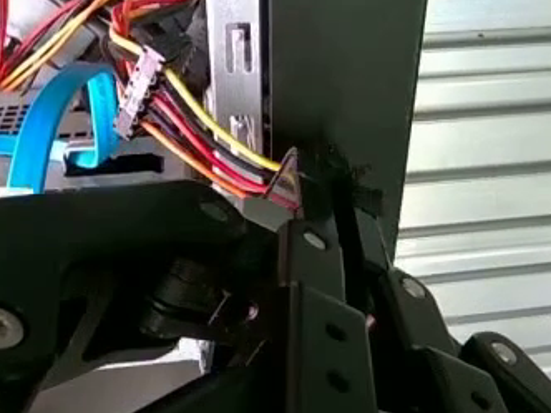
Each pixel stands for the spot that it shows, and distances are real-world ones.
- distance from the spot at (x=151, y=211) to the spot at (x=30, y=125): 0.06 meters.
- the spot at (x=214, y=20) z-depth: 0.15 meters.
- the spot at (x=234, y=322) depth from viewpoint: 0.11 meters.
